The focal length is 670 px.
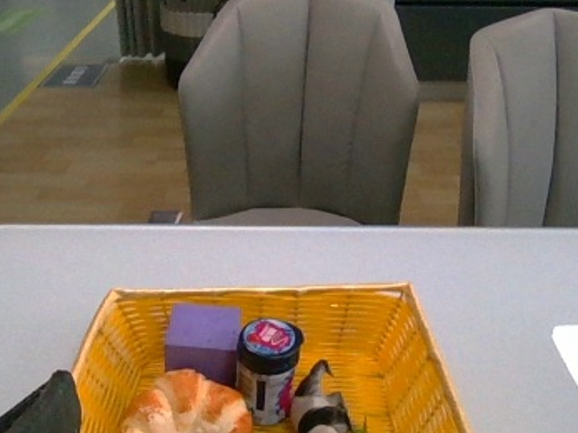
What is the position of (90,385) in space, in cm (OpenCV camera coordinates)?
(-14.8, 12.6, 48.5)

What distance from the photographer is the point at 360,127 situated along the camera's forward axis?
117.5cm

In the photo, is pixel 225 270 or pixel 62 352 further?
pixel 225 270

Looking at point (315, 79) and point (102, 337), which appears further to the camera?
point (315, 79)

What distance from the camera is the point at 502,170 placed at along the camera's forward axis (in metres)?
1.037

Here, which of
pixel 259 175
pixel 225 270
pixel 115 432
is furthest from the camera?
pixel 259 175

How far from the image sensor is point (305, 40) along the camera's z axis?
1170 mm

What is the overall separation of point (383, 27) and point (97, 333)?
2.550ft

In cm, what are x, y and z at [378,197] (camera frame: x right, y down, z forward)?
(16.0, -3.3, 119.7)

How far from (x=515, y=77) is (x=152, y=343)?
74.9cm

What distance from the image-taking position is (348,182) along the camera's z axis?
48.47 inches

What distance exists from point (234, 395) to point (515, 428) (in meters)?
0.232

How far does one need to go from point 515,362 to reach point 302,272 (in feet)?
0.823

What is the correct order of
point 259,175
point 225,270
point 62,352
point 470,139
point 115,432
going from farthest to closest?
point 259,175
point 470,139
point 225,270
point 62,352
point 115,432

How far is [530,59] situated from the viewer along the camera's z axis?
1.061m

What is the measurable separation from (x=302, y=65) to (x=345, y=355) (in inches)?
27.90

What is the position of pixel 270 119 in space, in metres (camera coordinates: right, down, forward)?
(-0.033, -0.173, 1.209)

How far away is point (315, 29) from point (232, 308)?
28.58 inches

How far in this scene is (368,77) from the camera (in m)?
1.142

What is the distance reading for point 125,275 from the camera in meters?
0.739

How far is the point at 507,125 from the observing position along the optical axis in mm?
1052

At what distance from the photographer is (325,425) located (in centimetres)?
47.5

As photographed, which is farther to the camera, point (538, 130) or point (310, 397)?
point (538, 130)
